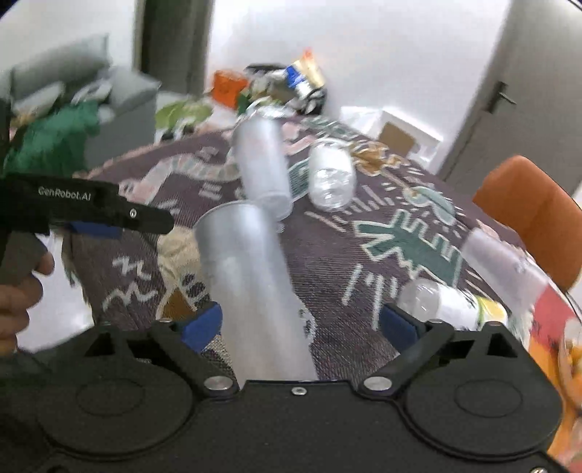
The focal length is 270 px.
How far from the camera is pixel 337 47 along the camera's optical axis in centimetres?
158.5

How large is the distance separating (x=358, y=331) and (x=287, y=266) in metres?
0.105

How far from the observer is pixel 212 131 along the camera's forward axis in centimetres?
48.3

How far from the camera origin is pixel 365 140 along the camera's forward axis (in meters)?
0.605

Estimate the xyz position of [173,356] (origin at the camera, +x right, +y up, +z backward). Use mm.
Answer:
(-35, -32, -65)

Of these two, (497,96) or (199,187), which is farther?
(497,96)

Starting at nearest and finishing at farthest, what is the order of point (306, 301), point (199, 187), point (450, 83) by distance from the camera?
1. point (306, 301)
2. point (199, 187)
3. point (450, 83)

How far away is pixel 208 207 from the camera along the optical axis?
0.336 meters

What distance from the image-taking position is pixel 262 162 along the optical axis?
34.0cm

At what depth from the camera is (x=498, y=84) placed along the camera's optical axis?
105.7cm

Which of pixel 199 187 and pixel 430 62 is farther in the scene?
pixel 430 62

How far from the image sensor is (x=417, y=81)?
54.90 inches

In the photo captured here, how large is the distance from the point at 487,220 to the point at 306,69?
5.786 feet

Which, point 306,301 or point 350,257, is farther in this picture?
point 350,257

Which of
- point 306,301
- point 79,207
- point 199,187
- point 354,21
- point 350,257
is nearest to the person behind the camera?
point 79,207

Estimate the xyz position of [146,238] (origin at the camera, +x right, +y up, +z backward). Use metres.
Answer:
(-0.177, 0.003, -0.280)

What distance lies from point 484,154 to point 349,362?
1.686m

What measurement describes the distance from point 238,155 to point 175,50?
289.4 centimetres

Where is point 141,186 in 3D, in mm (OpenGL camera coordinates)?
(-224, 76, -333)

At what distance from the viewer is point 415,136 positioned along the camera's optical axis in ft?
5.153

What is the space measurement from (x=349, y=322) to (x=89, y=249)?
0.309 metres

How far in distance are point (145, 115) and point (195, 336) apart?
1.666 meters

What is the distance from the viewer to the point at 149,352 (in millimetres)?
76
